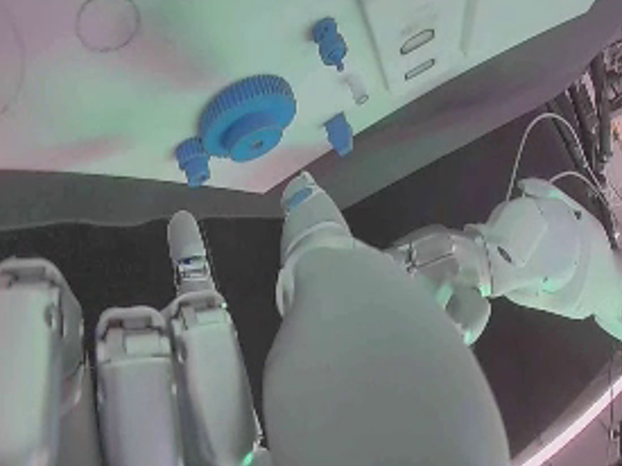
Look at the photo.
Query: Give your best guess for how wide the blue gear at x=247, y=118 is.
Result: Width-wise, the blue gear at x=247, y=118 comes in at 5.3 cm.
